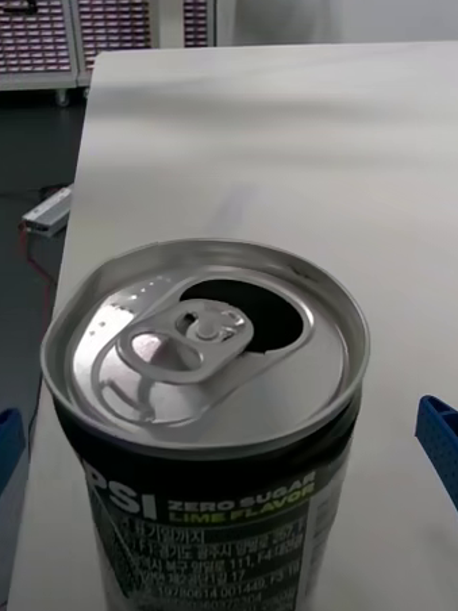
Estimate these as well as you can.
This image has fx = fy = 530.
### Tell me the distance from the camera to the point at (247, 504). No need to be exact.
74 millimeters

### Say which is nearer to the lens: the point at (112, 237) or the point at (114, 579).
The point at (114, 579)

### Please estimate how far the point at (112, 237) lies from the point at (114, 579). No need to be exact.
239 millimeters

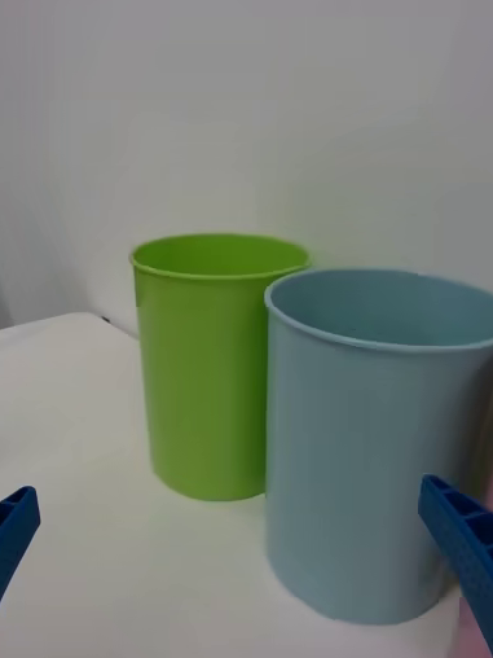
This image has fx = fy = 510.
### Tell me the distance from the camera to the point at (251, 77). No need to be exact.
516 millimeters

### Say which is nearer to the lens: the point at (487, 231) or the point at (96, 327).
The point at (487, 231)

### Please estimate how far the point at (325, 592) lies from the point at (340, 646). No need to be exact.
35 millimeters

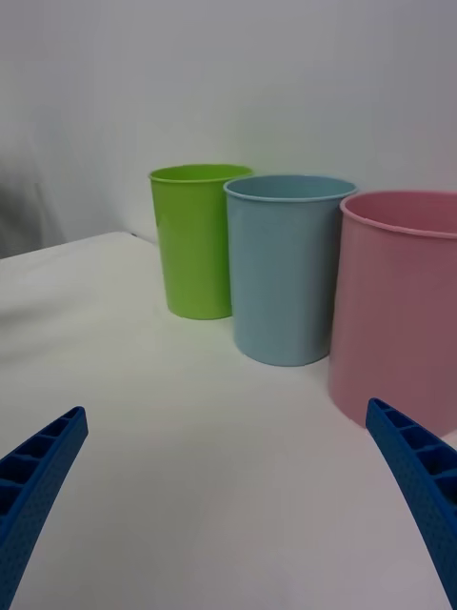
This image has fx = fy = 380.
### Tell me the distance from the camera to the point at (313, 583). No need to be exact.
271 millimeters

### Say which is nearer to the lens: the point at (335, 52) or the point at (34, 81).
The point at (335, 52)

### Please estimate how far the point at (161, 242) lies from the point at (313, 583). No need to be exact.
472 millimeters

